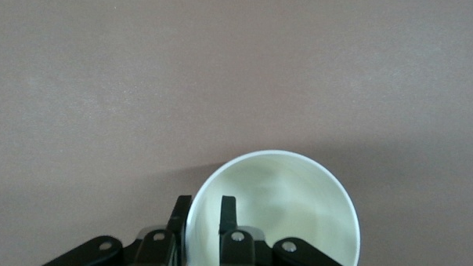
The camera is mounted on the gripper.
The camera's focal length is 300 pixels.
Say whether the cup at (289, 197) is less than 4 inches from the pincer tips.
Yes.
